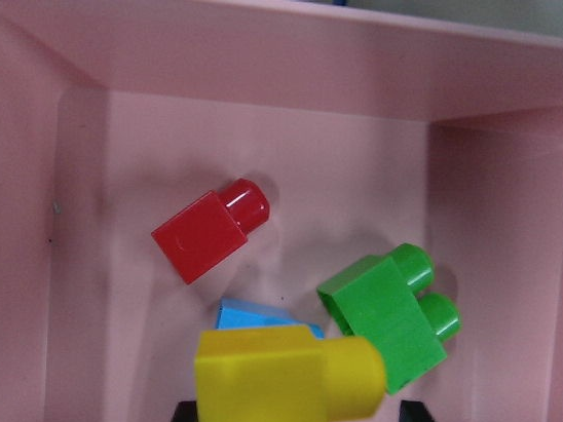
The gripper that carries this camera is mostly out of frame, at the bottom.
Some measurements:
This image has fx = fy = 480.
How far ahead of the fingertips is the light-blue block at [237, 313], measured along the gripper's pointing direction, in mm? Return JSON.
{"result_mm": 85}

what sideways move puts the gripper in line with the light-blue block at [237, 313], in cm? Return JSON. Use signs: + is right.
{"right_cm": -2.9}

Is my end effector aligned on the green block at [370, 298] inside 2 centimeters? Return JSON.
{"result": false}

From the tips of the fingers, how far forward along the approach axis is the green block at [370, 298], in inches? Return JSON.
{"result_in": 3.6}

